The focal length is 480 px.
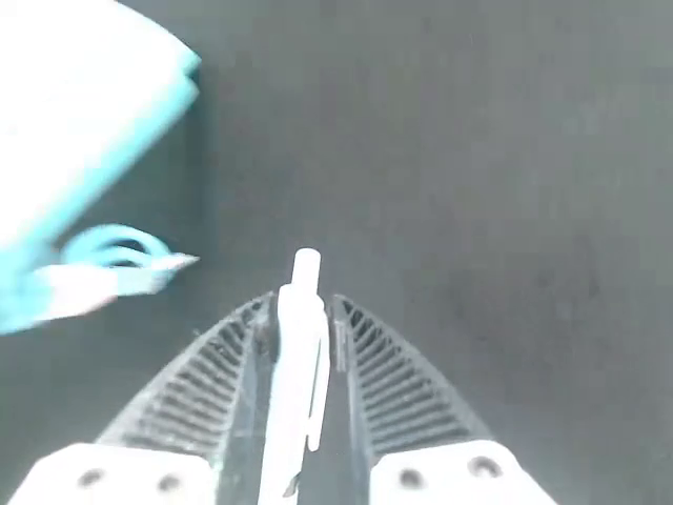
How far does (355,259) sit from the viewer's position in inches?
10.73

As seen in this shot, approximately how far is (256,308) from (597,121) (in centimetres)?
27.7

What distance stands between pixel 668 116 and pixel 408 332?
22.6 centimetres

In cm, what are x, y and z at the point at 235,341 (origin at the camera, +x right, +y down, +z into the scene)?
(-2.3, 2.2, 11.3)

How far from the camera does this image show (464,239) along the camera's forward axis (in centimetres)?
28.4

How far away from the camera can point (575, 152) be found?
0.985ft

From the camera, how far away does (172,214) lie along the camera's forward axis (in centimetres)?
26.0

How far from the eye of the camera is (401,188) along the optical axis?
281 millimetres

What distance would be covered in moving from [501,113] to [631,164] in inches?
3.60

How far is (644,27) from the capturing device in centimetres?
31.7

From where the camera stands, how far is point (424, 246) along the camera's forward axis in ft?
0.917

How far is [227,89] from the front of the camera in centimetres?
27.2

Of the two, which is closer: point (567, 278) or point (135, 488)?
point (135, 488)

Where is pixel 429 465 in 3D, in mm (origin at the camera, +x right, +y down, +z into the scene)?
(16, 35, 77)

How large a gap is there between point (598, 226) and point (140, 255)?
0.885 feet

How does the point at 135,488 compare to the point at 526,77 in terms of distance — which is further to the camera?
the point at 526,77

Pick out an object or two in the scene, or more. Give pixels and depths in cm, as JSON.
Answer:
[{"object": "white pen", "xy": [301, 346], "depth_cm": 13.1}]

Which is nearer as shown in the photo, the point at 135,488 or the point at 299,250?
the point at 135,488
